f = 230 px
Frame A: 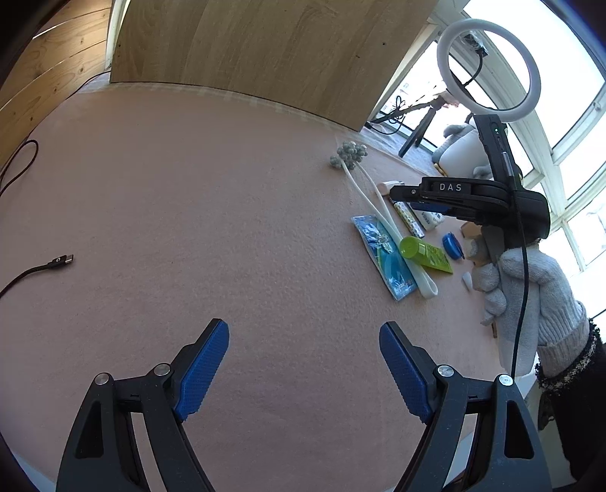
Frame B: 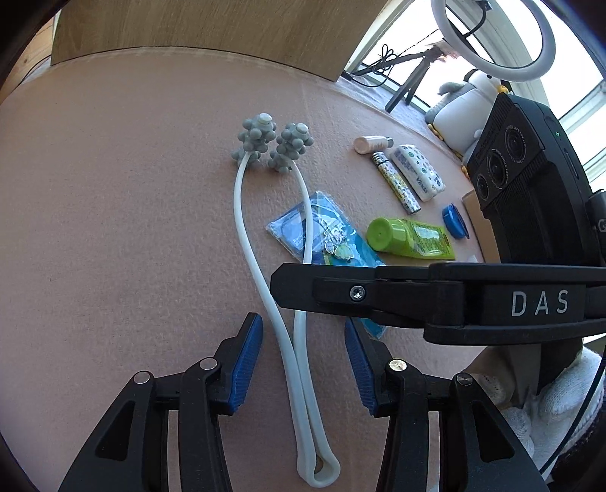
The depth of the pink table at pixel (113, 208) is 109 millimetres.
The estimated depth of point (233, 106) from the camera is 187 millimetres.
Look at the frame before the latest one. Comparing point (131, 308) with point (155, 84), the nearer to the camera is point (131, 308).
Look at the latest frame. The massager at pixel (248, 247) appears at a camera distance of 138 millimetres.
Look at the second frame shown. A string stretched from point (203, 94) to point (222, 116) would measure 47 millimetres.
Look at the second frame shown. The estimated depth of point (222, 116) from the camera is 176 millimetres.
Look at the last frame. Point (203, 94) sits 179 millimetres from the camera.
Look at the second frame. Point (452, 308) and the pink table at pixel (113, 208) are 172 millimetres apart.
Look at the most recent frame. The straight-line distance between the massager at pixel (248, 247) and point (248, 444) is 117 millimetres.
